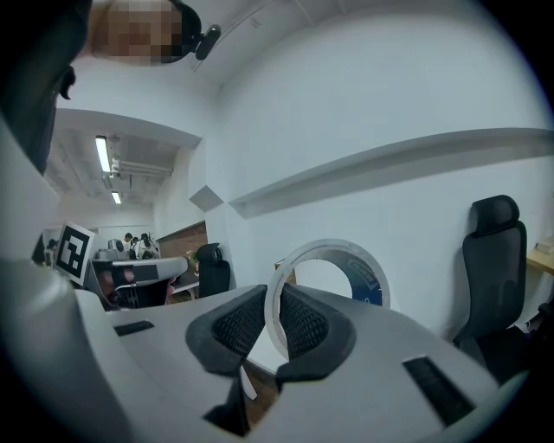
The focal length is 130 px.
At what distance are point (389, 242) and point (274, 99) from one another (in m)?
1.172

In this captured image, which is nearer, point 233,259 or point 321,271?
point 321,271

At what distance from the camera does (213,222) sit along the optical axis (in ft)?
3.640

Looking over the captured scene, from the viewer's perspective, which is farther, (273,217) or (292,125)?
(273,217)

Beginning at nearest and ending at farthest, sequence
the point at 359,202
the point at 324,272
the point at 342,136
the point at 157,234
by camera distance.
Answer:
the point at 342,136 → the point at 359,202 → the point at 324,272 → the point at 157,234

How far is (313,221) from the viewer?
78.8 centimetres

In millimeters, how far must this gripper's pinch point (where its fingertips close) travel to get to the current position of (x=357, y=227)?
702

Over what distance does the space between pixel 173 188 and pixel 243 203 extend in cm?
207.2

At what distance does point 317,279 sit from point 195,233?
5.954 feet

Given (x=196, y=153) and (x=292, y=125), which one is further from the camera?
(x=196, y=153)

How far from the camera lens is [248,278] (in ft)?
3.340

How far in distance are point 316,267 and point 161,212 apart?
396.7 cm

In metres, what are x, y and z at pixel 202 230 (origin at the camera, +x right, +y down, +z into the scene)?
(-1.016, 0.155, 1.655)

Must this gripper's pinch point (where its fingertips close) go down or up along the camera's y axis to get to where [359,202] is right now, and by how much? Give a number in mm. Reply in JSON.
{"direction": "up", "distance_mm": 142}

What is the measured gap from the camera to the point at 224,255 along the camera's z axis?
1014mm

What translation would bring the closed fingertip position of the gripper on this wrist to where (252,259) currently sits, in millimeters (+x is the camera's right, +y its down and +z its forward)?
(-204, 288, 974)

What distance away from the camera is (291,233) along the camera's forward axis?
0.877 meters

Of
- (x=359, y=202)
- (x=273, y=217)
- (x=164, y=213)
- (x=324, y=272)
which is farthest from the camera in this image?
(x=164, y=213)

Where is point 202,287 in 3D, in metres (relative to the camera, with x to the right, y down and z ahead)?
(-0.645, 0.597, 0.977)

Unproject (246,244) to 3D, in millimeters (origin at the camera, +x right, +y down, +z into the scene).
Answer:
(-259, 212, 1075)

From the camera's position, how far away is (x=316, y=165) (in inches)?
24.31

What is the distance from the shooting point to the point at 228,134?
1027 mm

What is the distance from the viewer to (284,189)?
0.893 m

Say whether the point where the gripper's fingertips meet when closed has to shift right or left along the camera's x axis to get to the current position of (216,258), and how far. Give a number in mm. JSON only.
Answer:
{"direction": "left", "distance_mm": 431}

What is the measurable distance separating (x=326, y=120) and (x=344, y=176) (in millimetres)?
321

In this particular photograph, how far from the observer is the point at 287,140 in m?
0.704

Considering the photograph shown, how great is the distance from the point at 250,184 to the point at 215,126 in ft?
2.548
